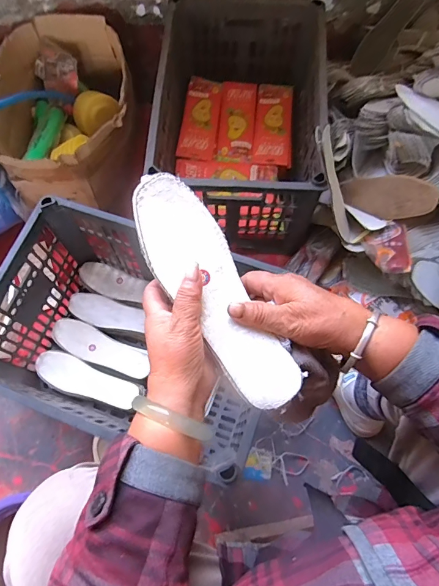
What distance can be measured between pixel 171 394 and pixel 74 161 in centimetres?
57.8

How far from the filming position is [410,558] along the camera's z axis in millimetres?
241

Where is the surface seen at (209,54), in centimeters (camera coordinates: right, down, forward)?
(-2.8, -60.3, 98.1)

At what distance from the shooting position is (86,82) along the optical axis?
98.9cm

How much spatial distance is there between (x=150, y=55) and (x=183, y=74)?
97mm

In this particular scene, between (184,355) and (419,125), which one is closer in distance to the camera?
(184,355)

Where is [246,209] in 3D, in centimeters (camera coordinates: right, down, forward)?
(5.6, -17.4, 80.2)

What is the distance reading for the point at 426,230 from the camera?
2.438 feet

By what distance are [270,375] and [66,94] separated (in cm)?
91.6

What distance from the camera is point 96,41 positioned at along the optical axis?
88.7 centimetres

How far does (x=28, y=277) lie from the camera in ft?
2.247

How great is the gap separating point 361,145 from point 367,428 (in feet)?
1.936

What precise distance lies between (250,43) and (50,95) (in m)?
0.515

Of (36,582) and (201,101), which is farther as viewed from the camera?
(201,101)

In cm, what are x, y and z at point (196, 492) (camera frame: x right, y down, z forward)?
(-1.9, 16.6, 30.0)

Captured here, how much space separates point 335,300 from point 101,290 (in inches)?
25.23

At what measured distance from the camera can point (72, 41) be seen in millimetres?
895

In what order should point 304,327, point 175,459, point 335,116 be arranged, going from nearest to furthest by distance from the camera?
point 175,459
point 304,327
point 335,116

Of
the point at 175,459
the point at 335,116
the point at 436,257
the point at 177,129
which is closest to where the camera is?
the point at 175,459

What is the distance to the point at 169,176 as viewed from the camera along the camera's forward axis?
0.351 meters

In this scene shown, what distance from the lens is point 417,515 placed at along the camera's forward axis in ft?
0.920

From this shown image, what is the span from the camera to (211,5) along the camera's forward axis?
88.8cm

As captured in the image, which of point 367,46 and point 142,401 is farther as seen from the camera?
point 367,46
